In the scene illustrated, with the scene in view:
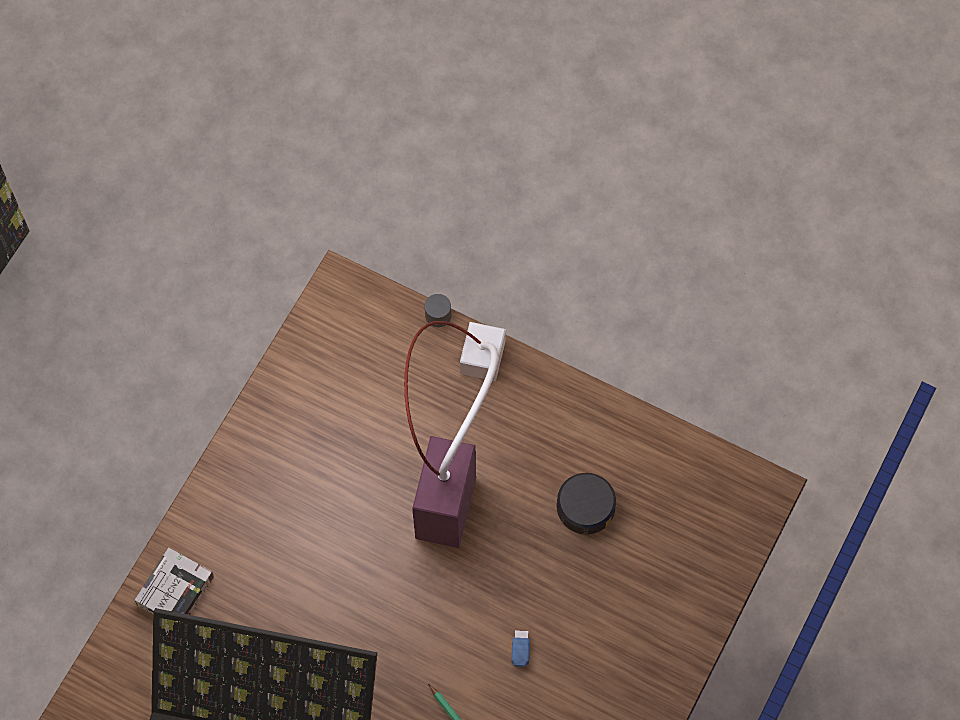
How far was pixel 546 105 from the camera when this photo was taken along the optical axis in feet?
14.139

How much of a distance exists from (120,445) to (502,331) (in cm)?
111.9

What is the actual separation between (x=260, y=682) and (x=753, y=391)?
1.449 metres

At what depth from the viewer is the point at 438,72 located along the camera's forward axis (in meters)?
4.341

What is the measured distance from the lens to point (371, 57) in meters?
4.355

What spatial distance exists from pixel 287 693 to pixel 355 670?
0.369ft

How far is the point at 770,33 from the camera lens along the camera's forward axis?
4373 mm

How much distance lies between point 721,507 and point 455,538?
15.45 inches

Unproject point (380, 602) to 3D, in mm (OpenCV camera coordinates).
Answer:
(-142, 346, 3071)

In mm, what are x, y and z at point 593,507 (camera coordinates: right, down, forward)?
(163, 212, 3088)

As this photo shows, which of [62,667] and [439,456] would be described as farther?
[62,667]

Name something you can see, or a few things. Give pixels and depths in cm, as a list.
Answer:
- plug (520,649): 302.7 cm
- can (586,503): 309.1 cm

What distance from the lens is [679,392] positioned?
4.064 m

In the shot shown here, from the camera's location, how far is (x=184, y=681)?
2.953m

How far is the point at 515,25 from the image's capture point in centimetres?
438.3

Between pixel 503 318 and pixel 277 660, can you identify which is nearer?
pixel 277 660

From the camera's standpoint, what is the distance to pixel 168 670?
9.666 ft

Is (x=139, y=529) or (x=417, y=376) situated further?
(x=139, y=529)
